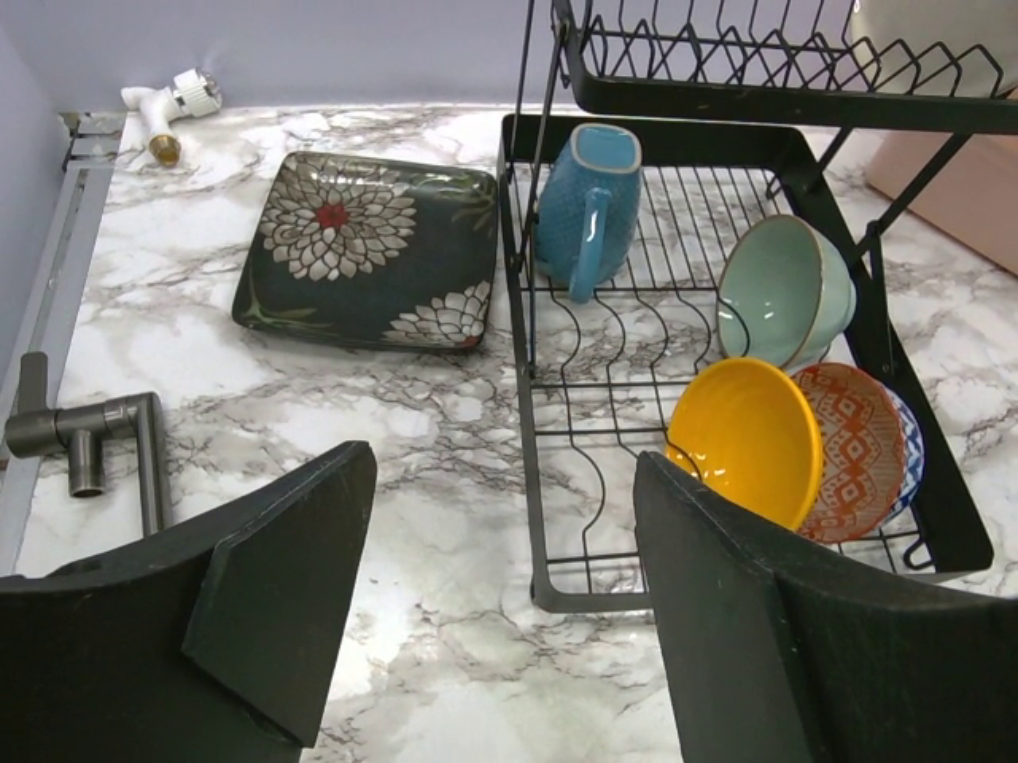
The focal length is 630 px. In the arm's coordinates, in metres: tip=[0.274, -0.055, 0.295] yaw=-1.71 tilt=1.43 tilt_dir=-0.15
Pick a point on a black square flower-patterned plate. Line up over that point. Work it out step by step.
Black square flower-patterned plate: pixel (373, 253)
Spot straight below the gripper: (459, 654)
Error right in the picture ≈ -0.088 m
Error up in the picture ≈ 0.308 m
Picture right, in the arm's axes = (cos(yaw), sin(yaw)) = (cos(-1.71), sin(-1.71)) = (-0.139, -0.990)
Picture up, in the arm's axes = (-sin(yaw), cos(yaw)) = (0.990, -0.139)
Move = error right * picture right + error up * picture up = -0.088 * (-0.139, -0.990) + 0.308 * (0.990, -0.139) = (0.317, 0.044) m
Target = tip + move = (0.274, -0.055) + (0.317, 0.044) = (0.591, -0.011) m
Length of the move = sqrt(0.317^2 + 0.044^2) = 0.320 m
Lined up before the move (within 0.02 m)? 0.320 >= 0.02, so no
